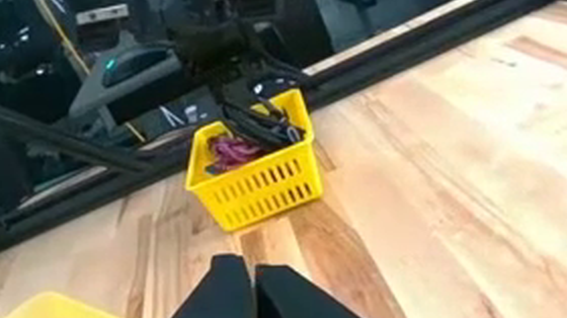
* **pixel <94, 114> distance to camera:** 1051 mm.
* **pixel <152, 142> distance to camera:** 864 mm.
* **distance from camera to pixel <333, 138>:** 675 mm.
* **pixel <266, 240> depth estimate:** 538 mm.
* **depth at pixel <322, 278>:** 456 mm.
